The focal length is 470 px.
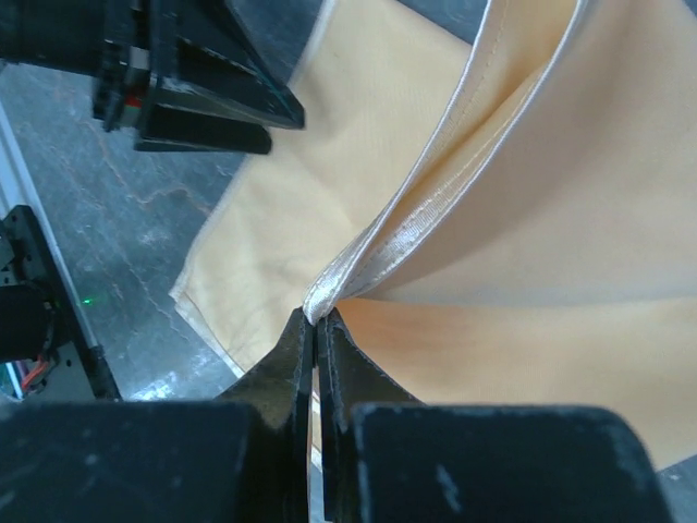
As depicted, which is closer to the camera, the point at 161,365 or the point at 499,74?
the point at 499,74

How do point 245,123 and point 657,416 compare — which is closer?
point 657,416

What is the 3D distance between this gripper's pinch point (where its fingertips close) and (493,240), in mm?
112

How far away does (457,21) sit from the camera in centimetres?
24.9

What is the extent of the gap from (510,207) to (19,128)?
0.427 m

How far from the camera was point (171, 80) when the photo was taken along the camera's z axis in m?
0.201

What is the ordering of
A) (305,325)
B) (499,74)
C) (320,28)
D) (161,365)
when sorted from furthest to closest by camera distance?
(161,365), (320,28), (499,74), (305,325)

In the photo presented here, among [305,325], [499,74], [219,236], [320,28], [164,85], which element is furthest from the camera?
[219,236]

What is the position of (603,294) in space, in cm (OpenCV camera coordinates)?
(11.3, 1.5, 21.5)

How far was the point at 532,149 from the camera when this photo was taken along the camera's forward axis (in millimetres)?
219

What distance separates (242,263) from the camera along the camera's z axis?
309 mm

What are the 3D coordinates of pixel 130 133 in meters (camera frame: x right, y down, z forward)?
(-0.167, -0.098, 0.349)

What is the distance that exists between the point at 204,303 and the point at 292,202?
0.099 m

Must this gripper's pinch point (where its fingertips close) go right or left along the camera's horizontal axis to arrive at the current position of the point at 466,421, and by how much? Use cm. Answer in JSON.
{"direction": "right", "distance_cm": 1.9}

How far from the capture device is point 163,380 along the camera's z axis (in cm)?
34.3

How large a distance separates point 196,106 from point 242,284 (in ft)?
0.415

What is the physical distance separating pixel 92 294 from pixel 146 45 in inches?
9.49

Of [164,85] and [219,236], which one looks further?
[219,236]

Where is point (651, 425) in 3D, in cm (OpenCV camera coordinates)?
(13.2, 7.1, 21.1)

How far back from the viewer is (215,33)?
0.733 feet

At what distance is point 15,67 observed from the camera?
0.407 meters

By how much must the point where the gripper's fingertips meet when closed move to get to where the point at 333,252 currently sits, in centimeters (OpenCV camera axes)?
(0.1, -2.3, 13.3)

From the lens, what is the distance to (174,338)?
0.337 meters

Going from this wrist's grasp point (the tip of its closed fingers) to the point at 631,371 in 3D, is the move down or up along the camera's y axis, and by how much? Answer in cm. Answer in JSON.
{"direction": "down", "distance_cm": 3.0}

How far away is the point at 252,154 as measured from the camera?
291 mm

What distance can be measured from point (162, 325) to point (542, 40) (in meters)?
0.296
